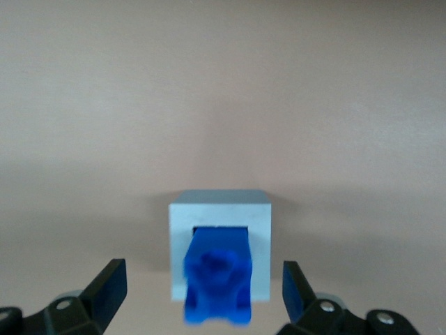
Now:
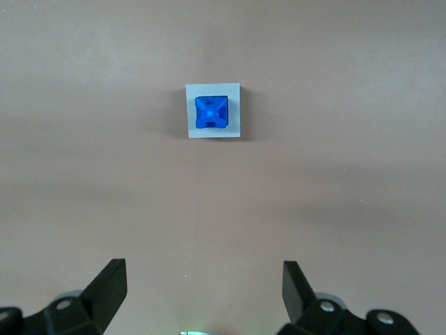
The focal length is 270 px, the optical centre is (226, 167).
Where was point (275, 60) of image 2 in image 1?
[322, 151]
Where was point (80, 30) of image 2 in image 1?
[7, 96]
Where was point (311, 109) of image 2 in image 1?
[380, 230]
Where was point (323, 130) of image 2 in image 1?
[400, 264]
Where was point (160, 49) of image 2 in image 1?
[134, 128]
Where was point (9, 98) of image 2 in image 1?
out of view
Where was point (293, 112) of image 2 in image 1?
[350, 234]
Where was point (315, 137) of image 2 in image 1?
[387, 276]
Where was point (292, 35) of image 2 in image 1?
[349, 113]
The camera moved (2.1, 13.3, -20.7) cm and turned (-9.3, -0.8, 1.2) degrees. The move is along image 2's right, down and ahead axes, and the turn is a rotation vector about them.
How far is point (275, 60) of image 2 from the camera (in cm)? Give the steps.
Match in image 1: (322, 151)
Lens distortion: small
Corrected for the turn = (322, 151) rotated by (9.3, 0.8, -1.2) degrees = (328, 104)
Parallax in x = 328 - 275 = 53 px
Pixels from centre = 328 - 226 = 102 px
Depth = (focal length * move right - pixels from centre * move ahead) / parallax = (270 * 2.1 - 102 * (-20.7)) / 53 = (567 - (-2111.4)) / 53 = 2678.4 / 53 = 50.5 cm
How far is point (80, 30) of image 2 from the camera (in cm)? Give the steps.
Match in image 1: (7, 96)
Lens distortion: small
Corrected for the turn = (7, 96) rotated by (9.3, 0.8, -1.2) degrees = (-1, 53)
Parallax in x = -1 - 80 = -81 px
Pixels from centre = -1 - 226 = -227 px
Depth = (focal length * move right - pixels from centre * move ahead) / parallax = (270 * 2.1 - (-227) * (-20.7)) / (-81) = (567 - 4698.9) / (-81) = -4131.9 / (-81) = 51.0 cm
